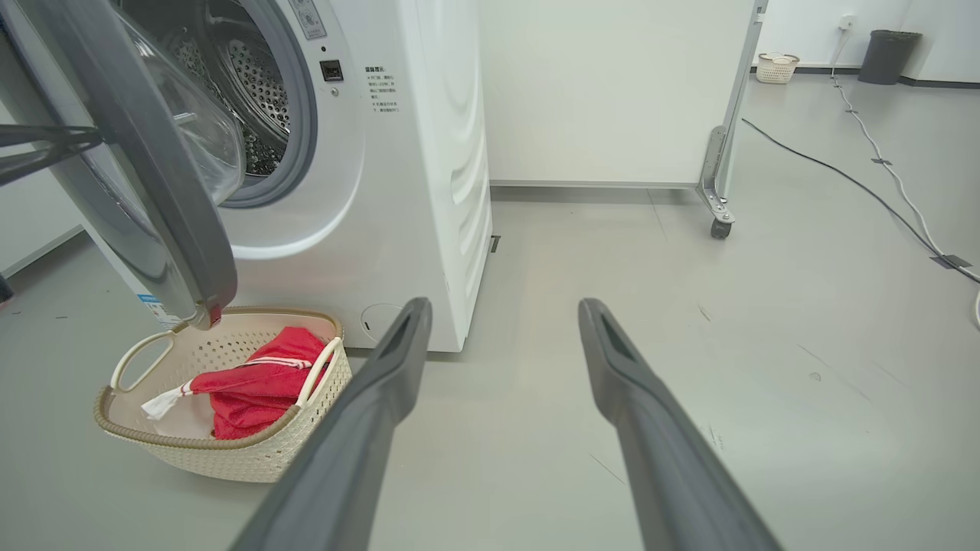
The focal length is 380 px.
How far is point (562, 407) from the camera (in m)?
0.567
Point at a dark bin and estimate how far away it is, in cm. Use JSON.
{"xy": [893, 44], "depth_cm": 171.3}
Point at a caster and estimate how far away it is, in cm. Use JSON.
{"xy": [720, 228], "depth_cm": 88.3}
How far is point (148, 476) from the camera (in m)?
0.520
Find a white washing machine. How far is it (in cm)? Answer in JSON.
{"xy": [341, 220], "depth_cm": 48.7}
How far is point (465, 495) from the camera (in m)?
0.477
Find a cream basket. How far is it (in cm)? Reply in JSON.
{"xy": [249, 460], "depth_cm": 43.5}
